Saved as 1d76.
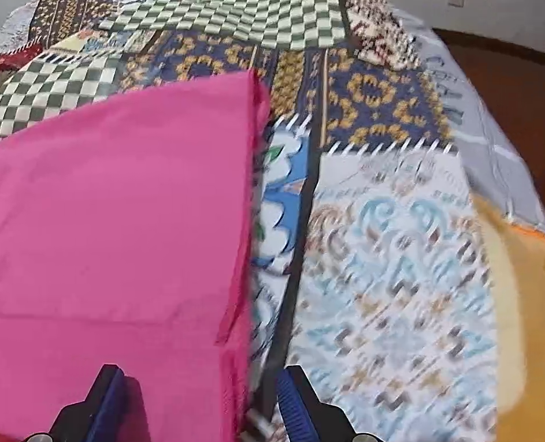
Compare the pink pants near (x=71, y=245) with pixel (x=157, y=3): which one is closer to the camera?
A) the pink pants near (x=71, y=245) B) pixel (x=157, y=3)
A)
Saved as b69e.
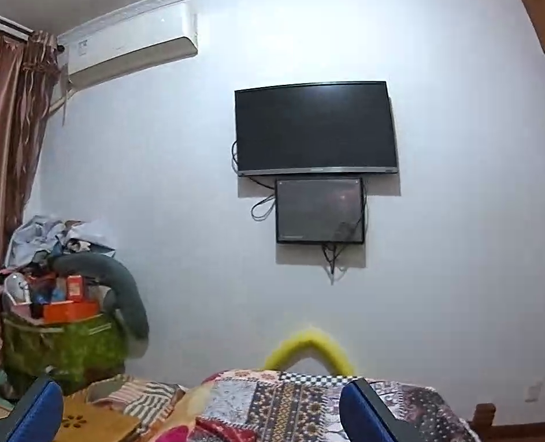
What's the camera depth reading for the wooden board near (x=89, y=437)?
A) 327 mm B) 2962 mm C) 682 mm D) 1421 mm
C)
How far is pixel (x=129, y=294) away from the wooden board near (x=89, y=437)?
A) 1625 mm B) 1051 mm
B)
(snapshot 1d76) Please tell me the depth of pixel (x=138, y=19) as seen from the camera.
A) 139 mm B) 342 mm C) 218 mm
B)
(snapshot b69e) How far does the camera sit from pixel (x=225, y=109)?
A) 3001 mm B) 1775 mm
B)
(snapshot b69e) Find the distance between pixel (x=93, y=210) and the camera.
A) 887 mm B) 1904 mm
B)
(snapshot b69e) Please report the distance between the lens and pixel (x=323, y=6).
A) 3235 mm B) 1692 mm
B)
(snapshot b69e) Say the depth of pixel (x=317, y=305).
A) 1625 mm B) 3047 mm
A)
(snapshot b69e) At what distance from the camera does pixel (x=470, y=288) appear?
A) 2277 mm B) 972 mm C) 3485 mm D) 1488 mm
D)
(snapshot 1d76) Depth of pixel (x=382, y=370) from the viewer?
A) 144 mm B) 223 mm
A)
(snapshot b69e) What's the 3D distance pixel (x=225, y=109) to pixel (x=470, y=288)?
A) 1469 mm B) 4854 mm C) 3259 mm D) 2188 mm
A)
